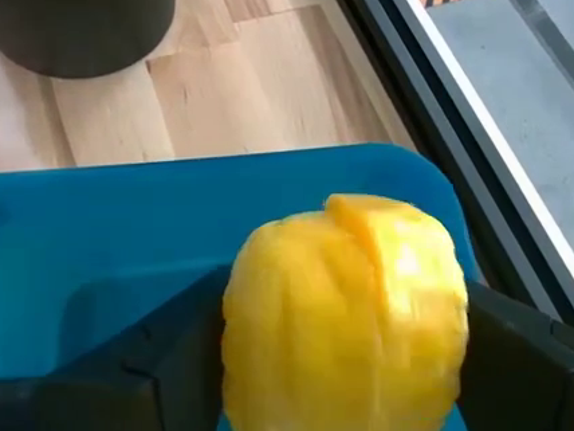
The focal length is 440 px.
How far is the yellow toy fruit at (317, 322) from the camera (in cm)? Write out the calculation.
Actual size ≈ 4.5 cm
Edges: (225, 322), (467, 322)
Size in the image = 467 − 225 = 242 px
Depth = focal length × actual size ÷ size in the image = 440 × 4.5 ÷ 242 = 8.2 cm
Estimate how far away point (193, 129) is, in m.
0.179
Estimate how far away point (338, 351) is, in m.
0.076
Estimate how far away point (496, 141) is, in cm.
17.7
